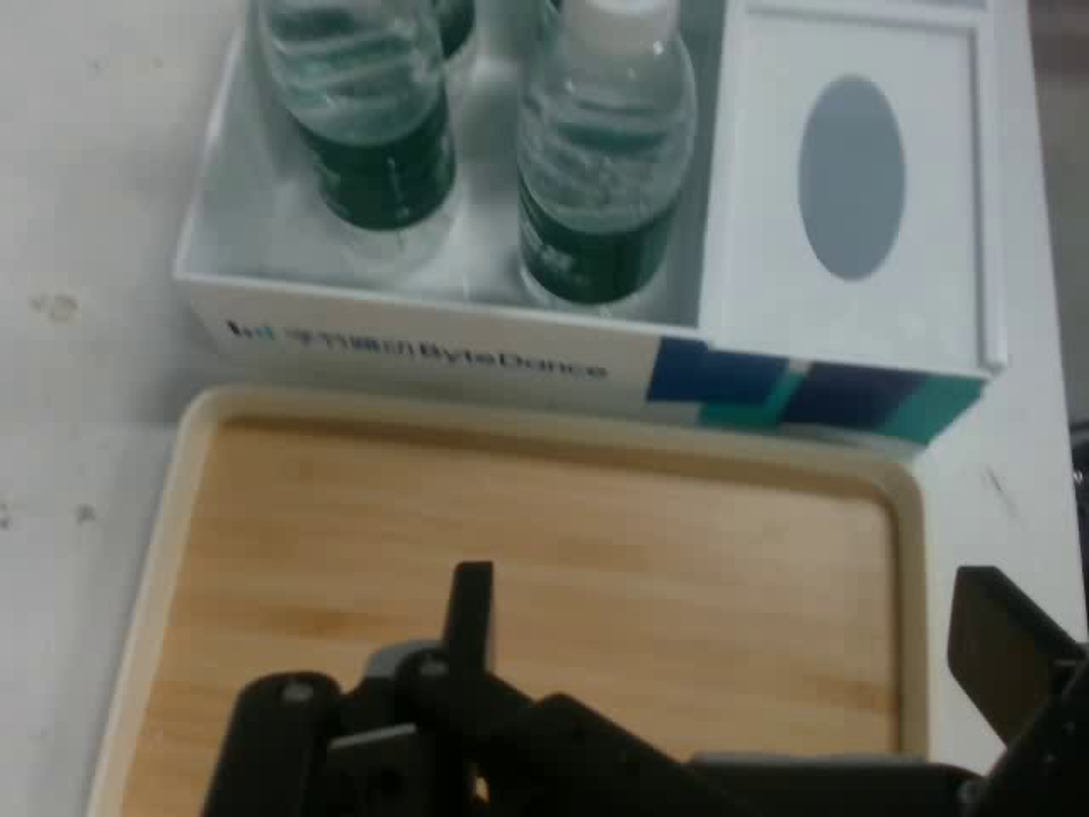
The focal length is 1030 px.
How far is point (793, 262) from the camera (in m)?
0.38
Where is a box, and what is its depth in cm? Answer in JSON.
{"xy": [427, 348], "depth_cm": 40.4}
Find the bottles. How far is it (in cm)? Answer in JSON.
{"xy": [606, 152], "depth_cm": 32.7}
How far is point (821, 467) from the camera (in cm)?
42.6
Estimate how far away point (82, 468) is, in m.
0.43
